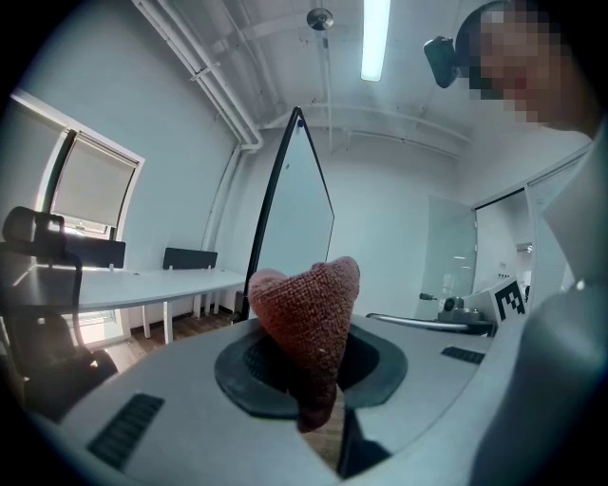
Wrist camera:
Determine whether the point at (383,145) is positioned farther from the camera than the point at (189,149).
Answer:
yes
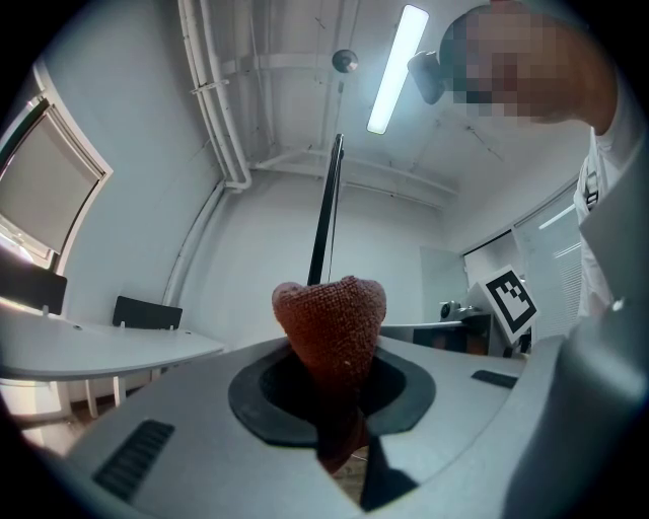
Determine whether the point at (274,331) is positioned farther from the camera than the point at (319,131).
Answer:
no
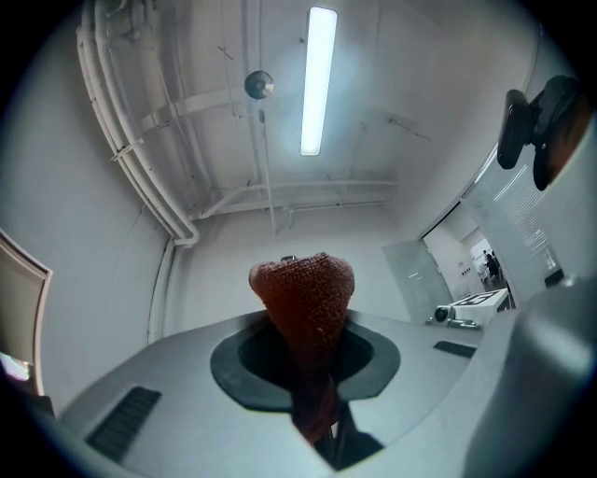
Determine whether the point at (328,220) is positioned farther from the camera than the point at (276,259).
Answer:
yes
